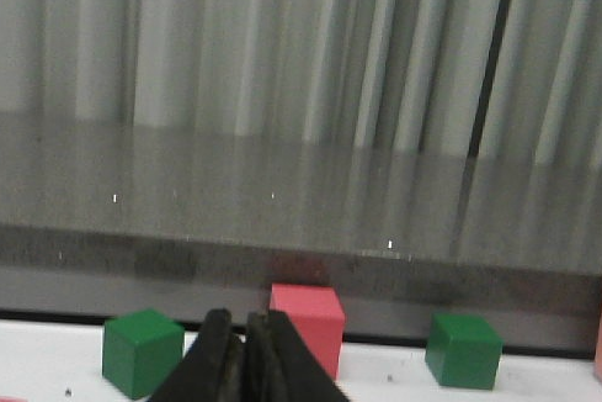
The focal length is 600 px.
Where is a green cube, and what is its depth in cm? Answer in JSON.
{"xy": [464, 345], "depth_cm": 53.3}
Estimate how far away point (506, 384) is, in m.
0.563
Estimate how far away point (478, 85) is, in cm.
117.5
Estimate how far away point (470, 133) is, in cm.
120.4
